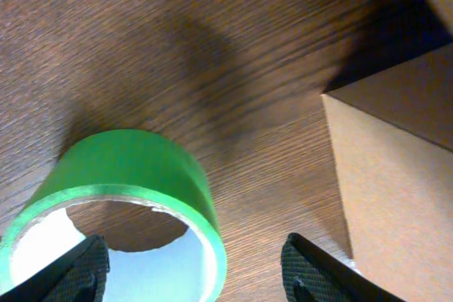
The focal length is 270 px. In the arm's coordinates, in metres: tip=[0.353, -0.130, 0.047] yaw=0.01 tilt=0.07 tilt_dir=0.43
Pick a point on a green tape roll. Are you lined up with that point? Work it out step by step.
Green tape roll: pixel (131, 193)
Where the gripper would land: (194, 231)
Gap right in the image: about -0.022 m
Gap up in the image: about 0.018 m
Image right, in the arm's axes = (cos(yaw), sin(yaw)) = (cos(0.01), sin(0.01)) = (1.000, 0.010)
Image up, in the arm's axes = (-sin(yaw), cos(yaw)) = (-0.010, 1.000)
Move = gap right * image right + gap up * image up = -0.022 * (1.000, 0.010) + 0.018 * (-0.010, 1.000) = (-0.022, 0.018) m
New position = tip + move = (0.353, -0.130) + (-0.022, 0.018) = (0.331, -0.112) m
Length of the move = sqrt((-0.022)^2 + 0.018^2) = 0.028 m
Lined up (within 0.02 m)? 0.028 >= 0.02, so no
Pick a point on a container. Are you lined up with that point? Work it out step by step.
Container: pixel (398, 159)
Where the gripper would land: (194, 231)
Gap right in the image: about 0.068 m
Gap up in the image: about 0.031 m
Image right, in the arm's axes = (cos(yaw), sin(yaw)) = (cos(0.01), sin(0.01)) = (1.000, 0.010)
Image up, in the arm's axes = (-sin(yaw), cos(yaw)) = (-0.010, 1.000)
Move = gap right * image right + gap up * image up = 0.068 * (1.000, 0.010) + 0.031 * (-0.010, 1.000) = (0.068, 0.032) m
New position = tip + move = (0.353, -0.130) + (0.068, 0.032) = (0.421, -0.098) m
Length of the move = sqrt(0.068^2 + 0.032^2) = 0.075 m
Lined up (within 0.02 m)? 0.075 >= 0.02, so no
